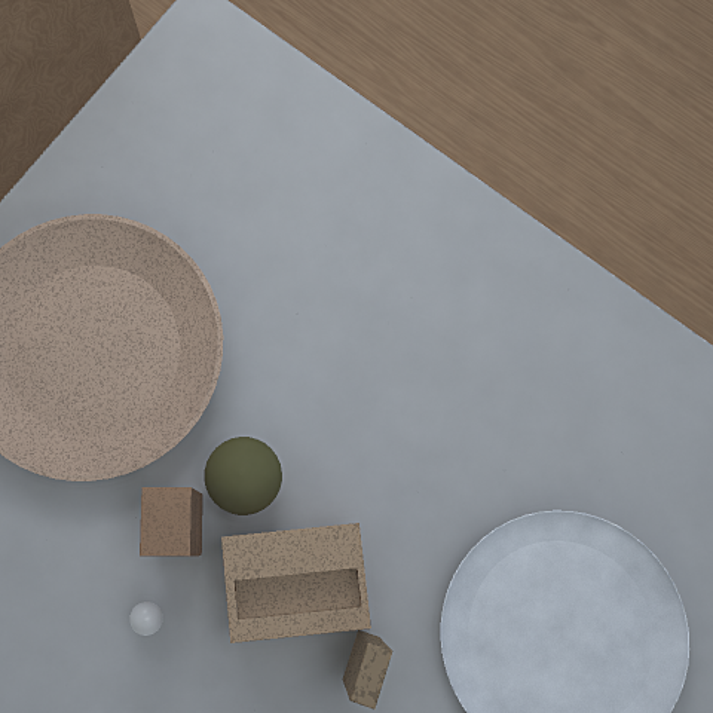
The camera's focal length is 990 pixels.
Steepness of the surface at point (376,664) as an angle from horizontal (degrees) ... 0
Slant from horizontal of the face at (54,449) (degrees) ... 31
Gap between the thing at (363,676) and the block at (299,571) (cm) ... 0.5
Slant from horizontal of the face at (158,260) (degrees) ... 32
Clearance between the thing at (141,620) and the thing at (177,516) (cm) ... 3.5
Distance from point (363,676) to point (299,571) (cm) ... 8.9
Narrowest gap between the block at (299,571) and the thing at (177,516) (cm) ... 2.0
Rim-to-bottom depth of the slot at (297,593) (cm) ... 1.3
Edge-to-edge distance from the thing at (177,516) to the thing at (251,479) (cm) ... 0.6
